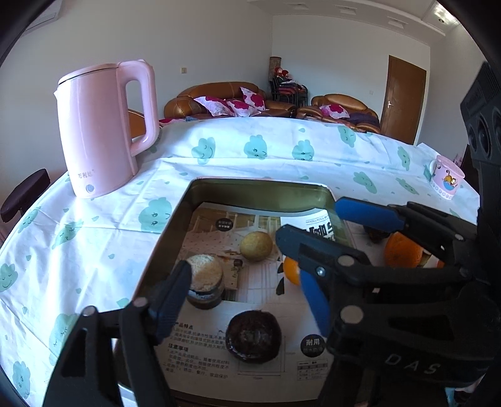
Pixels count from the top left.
**Mirror the photo across its vertical centre line. From the small tan round fruit at pixel (256, 246), which way is the pink kettle now, left or right?**
Right

**If the image were mistakenly rotated 180 degrees, which side of centre would the pink kettle land on, left or right?**
Right

**If a sonar at the camera pinged, whose echo would come back first, the pink kettle or the dark brown fruit at pixel (253, 332)?**
The dark brown fruit

**If this photo were rotated 180 degrees, which would then sit nearer the bottom edge, the pink kettle or the dark brown fruit at pixel (253, 332)?**
The pink kettle

